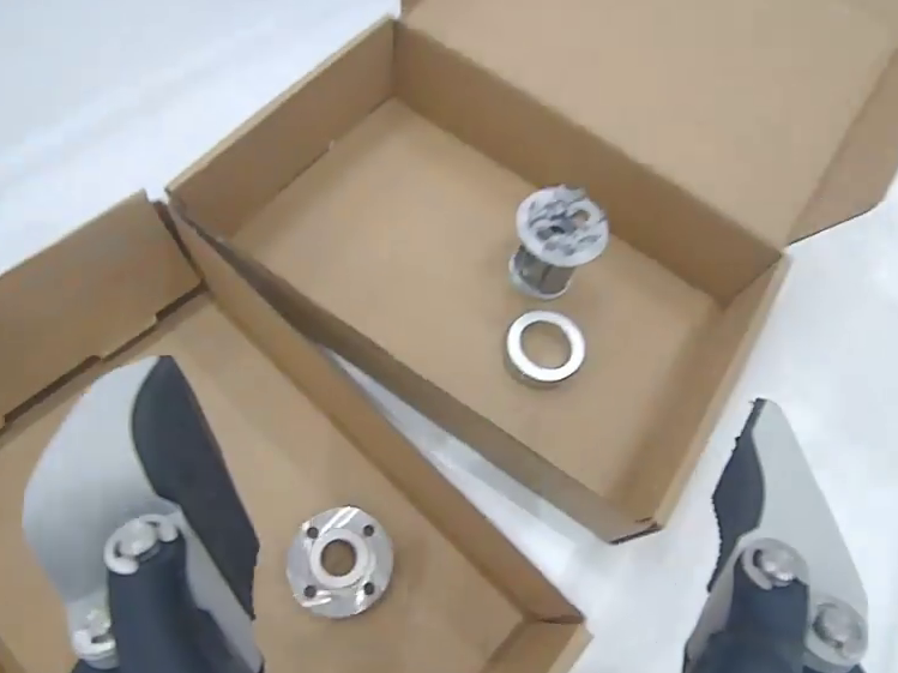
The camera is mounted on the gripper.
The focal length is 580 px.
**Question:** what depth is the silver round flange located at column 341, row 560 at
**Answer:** About 30.8 cm.

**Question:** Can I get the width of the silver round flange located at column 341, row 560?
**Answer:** About 5.8 cm.

